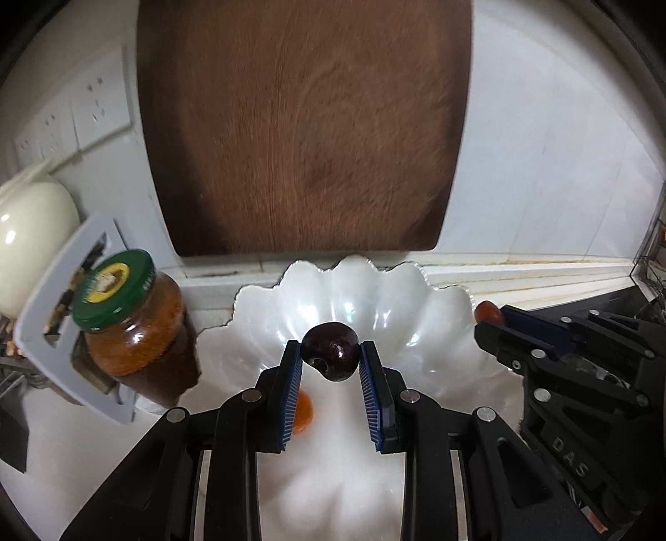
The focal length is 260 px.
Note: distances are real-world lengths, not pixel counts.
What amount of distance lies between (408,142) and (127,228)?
31.3 centimetres

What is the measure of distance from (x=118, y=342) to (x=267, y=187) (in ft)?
0.551

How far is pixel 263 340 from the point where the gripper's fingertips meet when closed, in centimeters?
12.6

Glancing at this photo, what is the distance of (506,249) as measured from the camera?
298 millimetres

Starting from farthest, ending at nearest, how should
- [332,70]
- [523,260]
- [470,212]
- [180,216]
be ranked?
[523,260] > [470,212] > [180,216] > [332,70]

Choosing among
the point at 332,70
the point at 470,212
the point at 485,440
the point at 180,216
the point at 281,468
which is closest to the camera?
the point at 485,440

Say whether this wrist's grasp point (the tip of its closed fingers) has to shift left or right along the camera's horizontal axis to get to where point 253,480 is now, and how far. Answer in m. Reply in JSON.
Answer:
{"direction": "left", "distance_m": 0.018}

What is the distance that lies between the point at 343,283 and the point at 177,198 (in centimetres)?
18.9

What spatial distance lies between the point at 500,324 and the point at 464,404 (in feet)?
0.420

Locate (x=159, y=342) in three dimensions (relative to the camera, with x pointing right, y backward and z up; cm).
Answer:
(-12.4, -15.3, -4.4)

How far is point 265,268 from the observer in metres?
0.293

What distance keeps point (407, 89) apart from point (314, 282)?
20.4cm

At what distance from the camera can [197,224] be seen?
210 millimetres

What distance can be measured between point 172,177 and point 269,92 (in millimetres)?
109

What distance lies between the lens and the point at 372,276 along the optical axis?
10.90 inches

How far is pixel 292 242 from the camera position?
23.2 centimetres

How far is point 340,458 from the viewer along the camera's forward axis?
179 millimetres

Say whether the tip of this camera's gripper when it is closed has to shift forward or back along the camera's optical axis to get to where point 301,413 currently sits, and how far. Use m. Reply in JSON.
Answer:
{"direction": "forward", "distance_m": 0.062}

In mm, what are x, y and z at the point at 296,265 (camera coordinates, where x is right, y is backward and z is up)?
(-34, -261, 17)

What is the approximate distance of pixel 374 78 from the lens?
139 millimetres

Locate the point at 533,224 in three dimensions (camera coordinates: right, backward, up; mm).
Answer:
(287, -269, 80)

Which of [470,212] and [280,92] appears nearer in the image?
[280,92]

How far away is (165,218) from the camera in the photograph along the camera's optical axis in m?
0.201

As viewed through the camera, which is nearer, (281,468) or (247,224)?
(281,468)

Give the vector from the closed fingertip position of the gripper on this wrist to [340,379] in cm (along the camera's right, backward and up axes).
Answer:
(0.5, 1.5, -1.2)

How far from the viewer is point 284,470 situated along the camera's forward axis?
166 mm

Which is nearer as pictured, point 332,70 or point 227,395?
point 332,70
